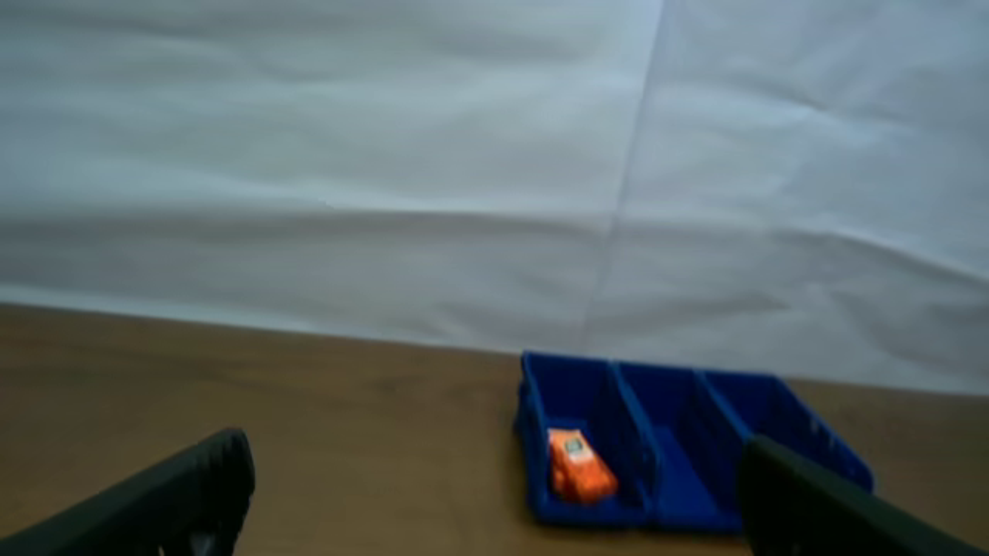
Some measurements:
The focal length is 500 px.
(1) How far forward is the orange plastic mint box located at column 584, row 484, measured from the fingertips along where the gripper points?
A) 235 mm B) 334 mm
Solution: A) 235 mm
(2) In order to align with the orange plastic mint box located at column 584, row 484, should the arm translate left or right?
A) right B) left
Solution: A) right
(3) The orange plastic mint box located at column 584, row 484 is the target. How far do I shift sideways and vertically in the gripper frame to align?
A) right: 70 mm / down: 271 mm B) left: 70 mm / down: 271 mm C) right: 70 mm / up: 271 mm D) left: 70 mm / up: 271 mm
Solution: A) right: 70 mm / down: 271 mm
